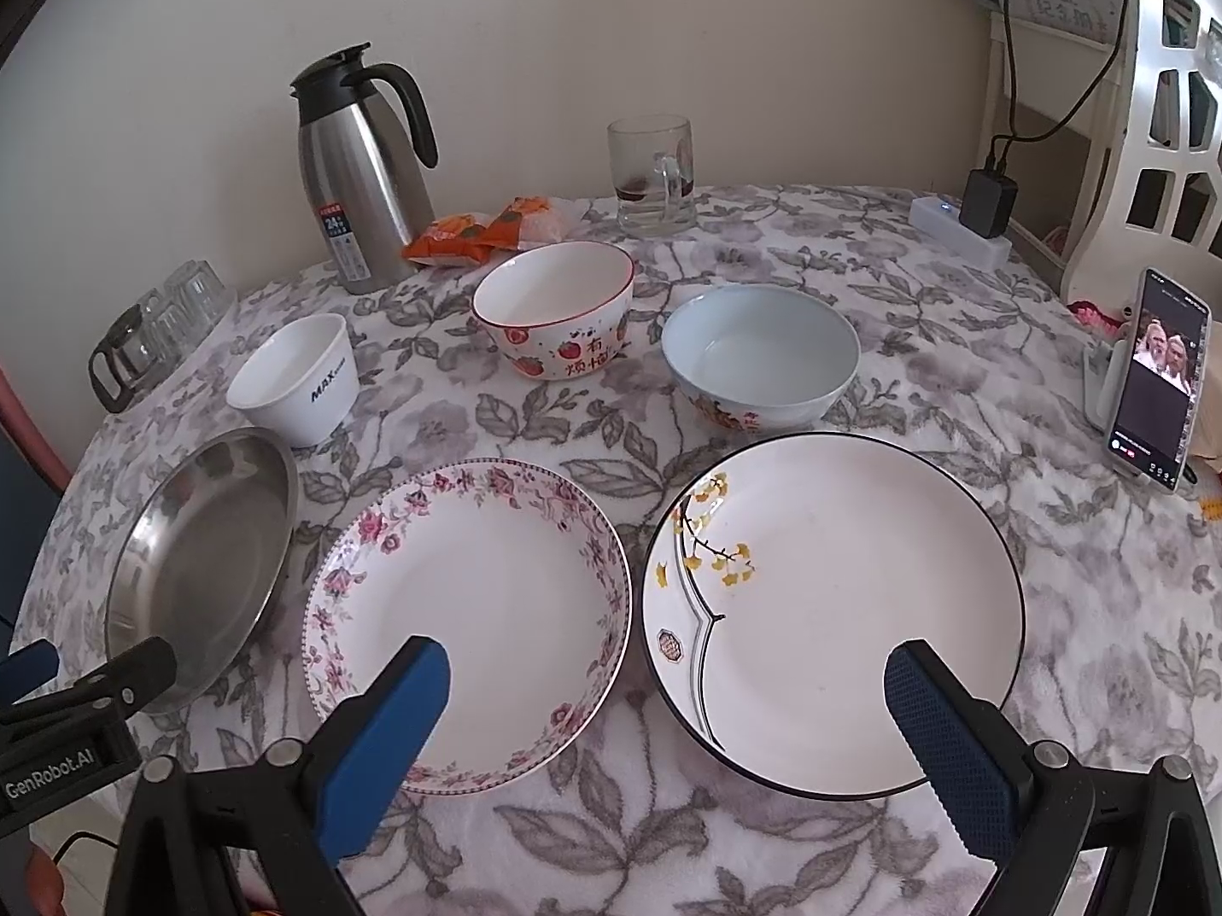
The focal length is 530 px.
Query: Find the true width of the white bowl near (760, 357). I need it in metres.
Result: 0.112
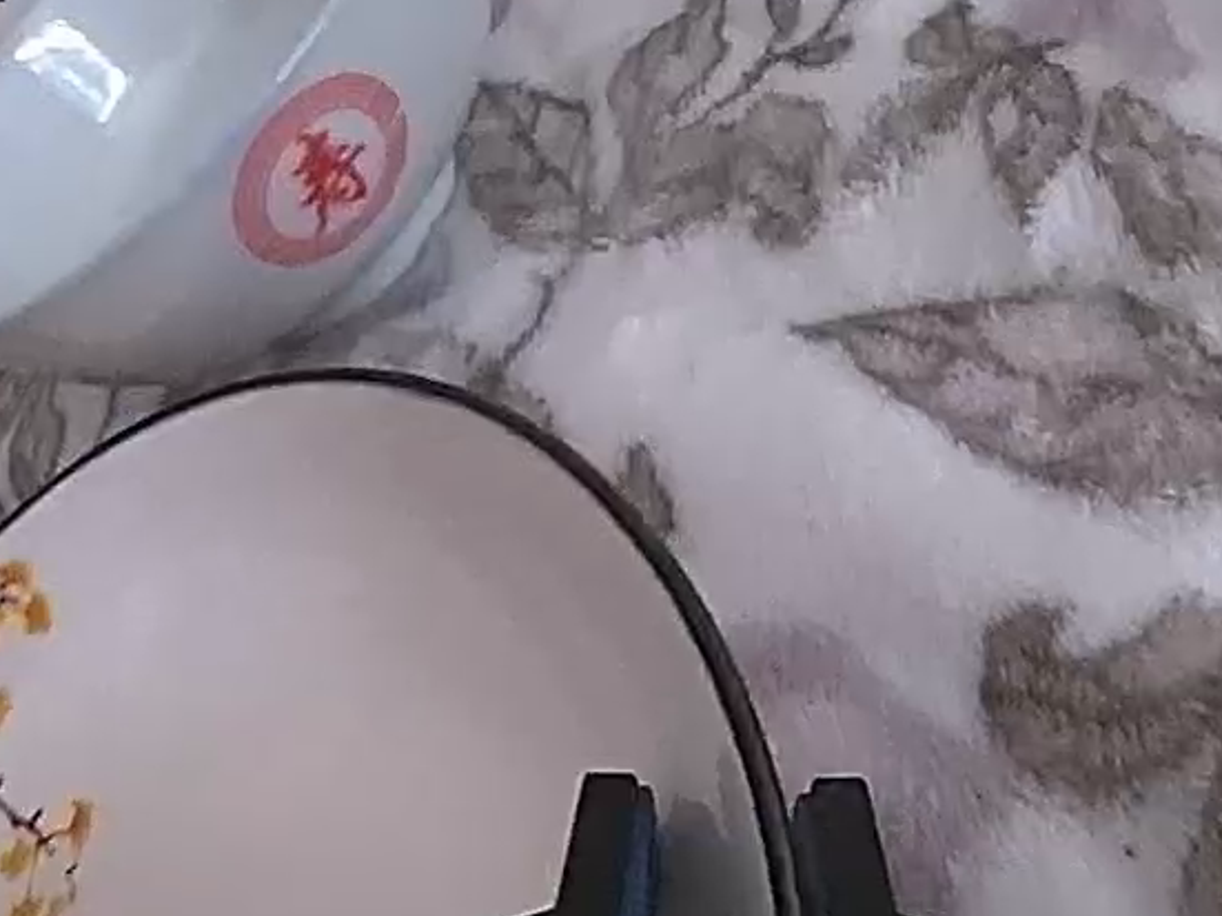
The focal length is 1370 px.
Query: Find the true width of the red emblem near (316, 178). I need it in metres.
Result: 0.027
